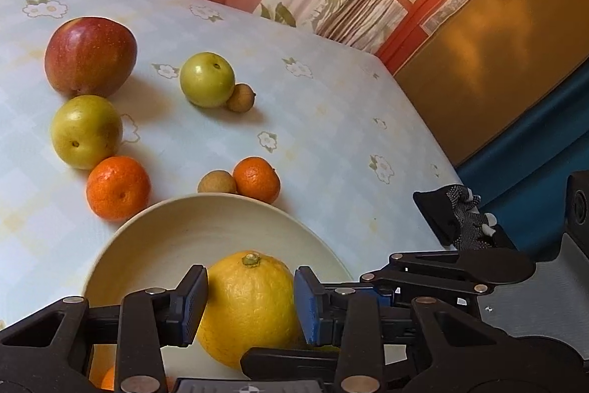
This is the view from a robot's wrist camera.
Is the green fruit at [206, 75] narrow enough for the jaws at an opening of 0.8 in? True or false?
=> false
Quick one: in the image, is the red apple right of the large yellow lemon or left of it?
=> left
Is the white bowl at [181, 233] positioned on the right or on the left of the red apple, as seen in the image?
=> right
